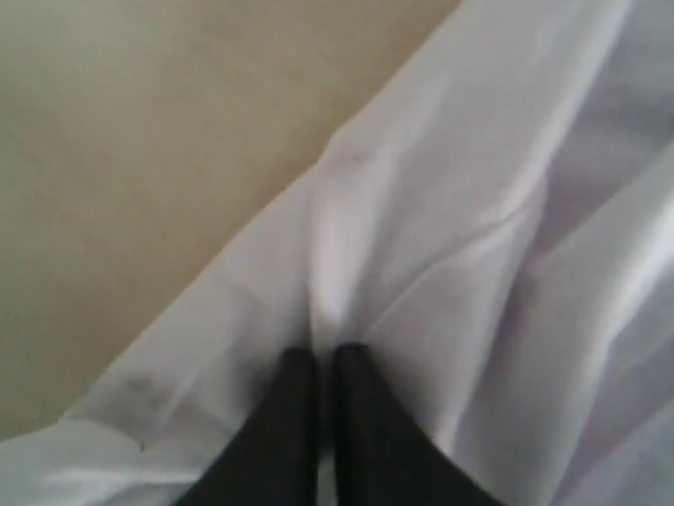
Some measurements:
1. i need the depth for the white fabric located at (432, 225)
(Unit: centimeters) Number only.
10.9
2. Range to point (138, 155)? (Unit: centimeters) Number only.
11.0
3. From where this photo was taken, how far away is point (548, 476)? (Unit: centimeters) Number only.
11.3
